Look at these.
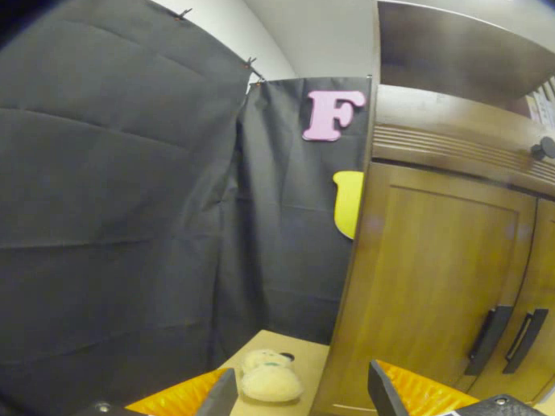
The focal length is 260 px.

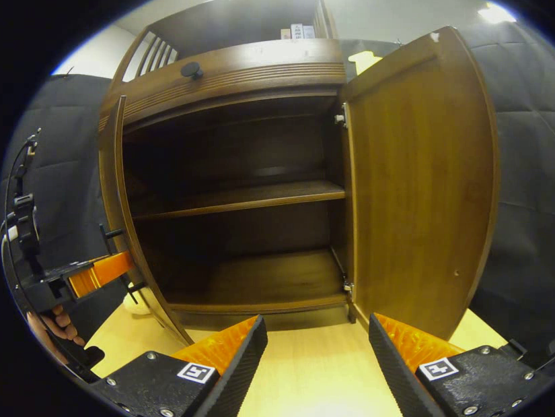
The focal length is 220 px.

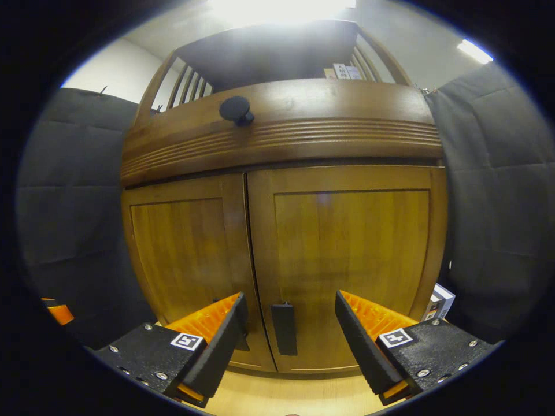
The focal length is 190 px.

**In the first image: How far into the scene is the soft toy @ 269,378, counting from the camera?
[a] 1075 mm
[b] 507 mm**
b

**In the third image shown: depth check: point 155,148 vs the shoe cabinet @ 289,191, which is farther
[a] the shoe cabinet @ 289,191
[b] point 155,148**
b

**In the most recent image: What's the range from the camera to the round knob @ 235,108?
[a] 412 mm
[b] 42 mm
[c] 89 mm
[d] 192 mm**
d

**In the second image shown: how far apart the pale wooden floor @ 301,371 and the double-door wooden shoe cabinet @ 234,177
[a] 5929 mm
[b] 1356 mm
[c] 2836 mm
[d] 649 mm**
d

